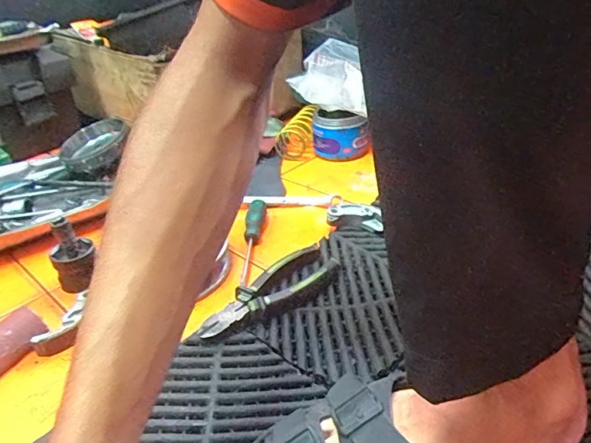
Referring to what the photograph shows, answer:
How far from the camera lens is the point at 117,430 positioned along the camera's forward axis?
0.215 metres

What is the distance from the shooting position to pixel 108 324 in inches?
8.79

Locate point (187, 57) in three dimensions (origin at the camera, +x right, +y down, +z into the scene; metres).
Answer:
(-0.063, -0.096, 0.269)

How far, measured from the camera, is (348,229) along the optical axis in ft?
2.020

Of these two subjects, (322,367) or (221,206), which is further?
(322,367)

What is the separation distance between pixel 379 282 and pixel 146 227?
14.15 inches

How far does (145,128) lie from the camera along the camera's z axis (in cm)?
25.7

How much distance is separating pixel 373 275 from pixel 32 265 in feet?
1.434

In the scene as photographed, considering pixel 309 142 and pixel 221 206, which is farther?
pixel 309 142

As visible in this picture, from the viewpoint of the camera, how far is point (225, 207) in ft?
0.895

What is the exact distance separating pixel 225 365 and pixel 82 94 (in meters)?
0.831

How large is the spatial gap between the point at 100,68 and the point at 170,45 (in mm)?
187

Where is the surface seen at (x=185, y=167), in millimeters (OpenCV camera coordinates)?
(-60, -29, 252)

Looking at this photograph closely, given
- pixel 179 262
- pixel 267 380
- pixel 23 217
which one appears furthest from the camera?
pixel 23 217

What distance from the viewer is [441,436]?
0.289 metres

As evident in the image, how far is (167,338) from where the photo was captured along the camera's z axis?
24.1 cm

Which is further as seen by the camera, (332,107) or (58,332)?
(332,107)

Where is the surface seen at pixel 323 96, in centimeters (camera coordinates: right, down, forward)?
(4.6, -20.8, 77.1)

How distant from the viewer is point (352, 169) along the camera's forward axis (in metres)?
0.783

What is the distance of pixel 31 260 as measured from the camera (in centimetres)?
60.2

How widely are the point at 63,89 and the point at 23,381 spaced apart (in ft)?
2.283

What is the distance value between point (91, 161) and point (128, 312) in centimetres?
63.9

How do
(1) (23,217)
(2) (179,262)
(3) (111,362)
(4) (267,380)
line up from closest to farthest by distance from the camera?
(3) (111,362)
(2) (179,262)
(4) (267,380)
(1) (23,217)
